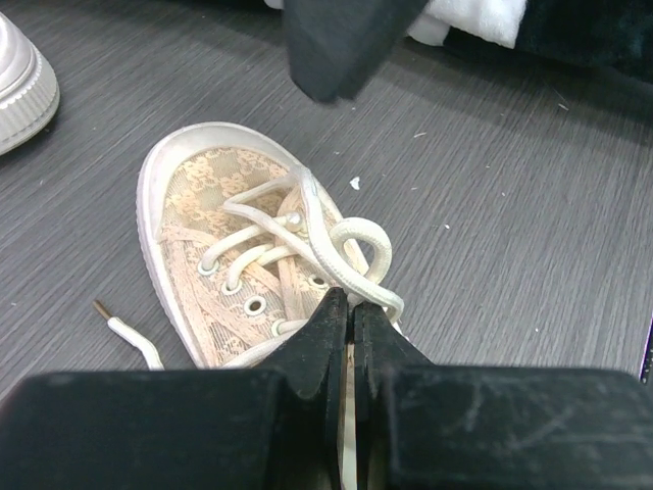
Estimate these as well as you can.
the surface at x=121, y=312 distance from the surface at x=83, y=150	11.6 cm.
the surface at x=345, y=48 z-depth	10.0 cm.
the surface at x=83, y=150 depth (from camera)	28.0 cm.
estimated 3D distance, the surface at x=534, y=309 to the surface at x=189, y=165	19.6 cm.
the surface at x=189, y=165 range from camera	21.2 cm.
shallower of the surface at x=121, y=312 and the surface at x=451, y=152	The surface at x=121, y=312.
distance camera to the surface at x=534, y=309	23.8 cm.
distance from camera to the surface at x=495, y=200	27.7 cm.
